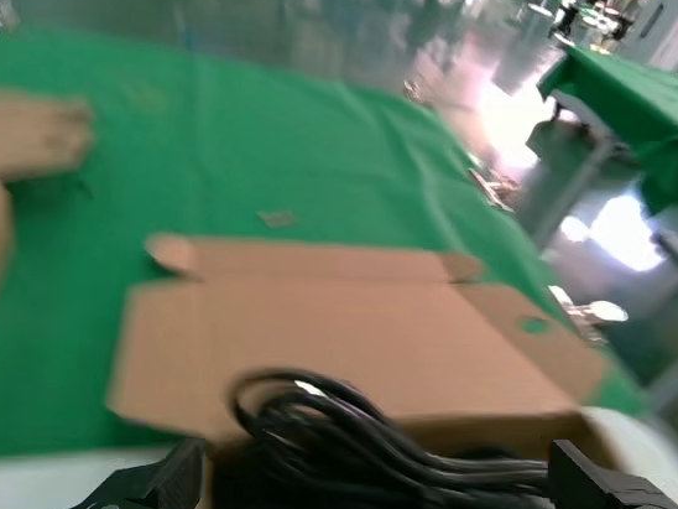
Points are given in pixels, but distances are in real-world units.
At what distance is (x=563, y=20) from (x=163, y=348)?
5572 mm

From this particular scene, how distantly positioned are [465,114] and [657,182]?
1.94 meters

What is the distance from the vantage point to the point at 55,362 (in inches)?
12.06

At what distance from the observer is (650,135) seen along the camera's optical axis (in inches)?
48.29

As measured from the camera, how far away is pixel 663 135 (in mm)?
1187

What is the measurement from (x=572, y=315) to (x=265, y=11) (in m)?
3.55

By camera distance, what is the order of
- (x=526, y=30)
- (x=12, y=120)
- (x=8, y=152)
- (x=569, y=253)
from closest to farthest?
(x=8, y=152), (x=12, y=120), (x=569, y=253), (x=526, y=30)

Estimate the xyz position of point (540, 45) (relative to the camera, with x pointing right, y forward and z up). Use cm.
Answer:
(205.5, 484.0, 213.8)

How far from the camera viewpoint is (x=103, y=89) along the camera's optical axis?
561 mm

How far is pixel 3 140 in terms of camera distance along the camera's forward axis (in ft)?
1.36

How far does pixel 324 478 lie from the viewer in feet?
0.76

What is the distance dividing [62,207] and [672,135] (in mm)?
1317

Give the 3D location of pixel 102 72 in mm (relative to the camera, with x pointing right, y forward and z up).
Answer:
(-290, 588, 223)

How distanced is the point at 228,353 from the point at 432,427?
0.438ft

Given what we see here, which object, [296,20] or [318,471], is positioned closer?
[318,471]

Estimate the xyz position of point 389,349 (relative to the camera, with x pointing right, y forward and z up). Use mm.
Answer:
(35, 342, -67)

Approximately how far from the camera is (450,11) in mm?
5049

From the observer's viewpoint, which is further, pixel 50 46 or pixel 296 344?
pixel 50 46

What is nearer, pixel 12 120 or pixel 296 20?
pixel 12 120

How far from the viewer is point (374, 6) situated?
172.23 inches

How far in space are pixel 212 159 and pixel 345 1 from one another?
4.26m

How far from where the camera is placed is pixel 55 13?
2461 mm

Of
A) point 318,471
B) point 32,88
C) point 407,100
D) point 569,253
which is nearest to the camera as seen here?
point 318,471
